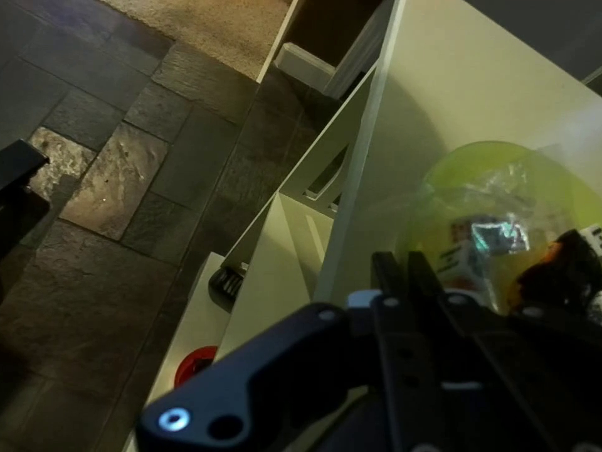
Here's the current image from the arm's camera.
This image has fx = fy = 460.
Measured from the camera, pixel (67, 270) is 989 mm away.
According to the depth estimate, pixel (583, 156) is 363 mm from the camera.
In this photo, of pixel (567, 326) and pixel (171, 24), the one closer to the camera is pixel (567, 326).
